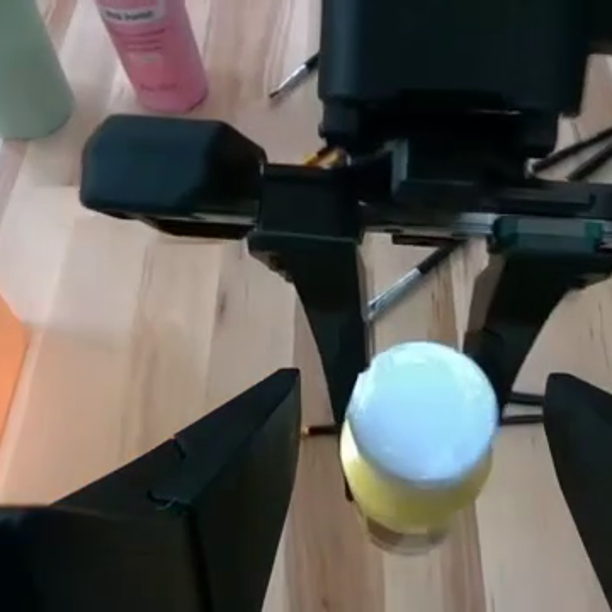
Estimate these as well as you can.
Closer to the jaws, the tall pink bottle located at (162,75) or is it the yellow bottle located at (419,427)?
The yellow bottle
